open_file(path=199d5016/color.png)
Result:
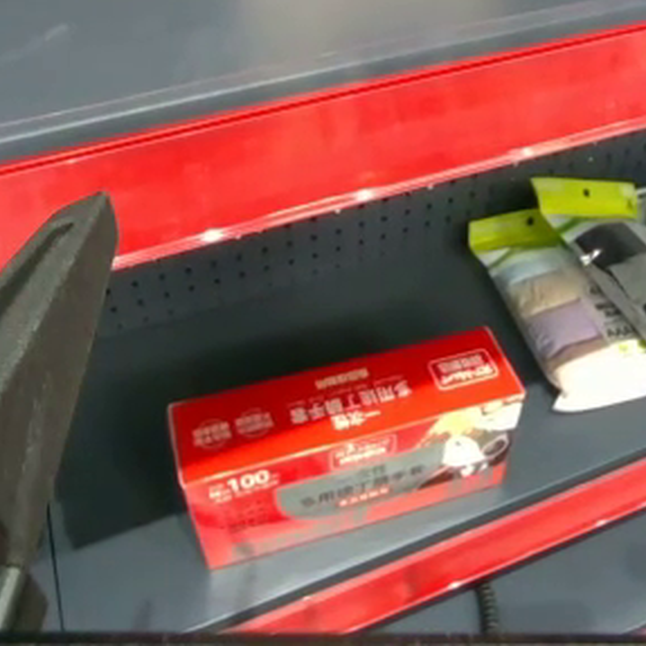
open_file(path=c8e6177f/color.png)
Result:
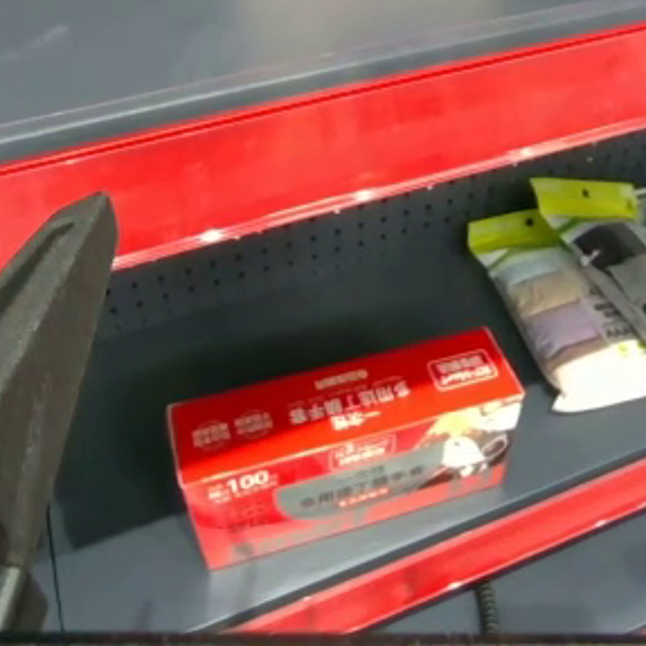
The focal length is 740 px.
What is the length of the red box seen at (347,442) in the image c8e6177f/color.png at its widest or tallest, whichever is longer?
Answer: Around 9.6 inches.
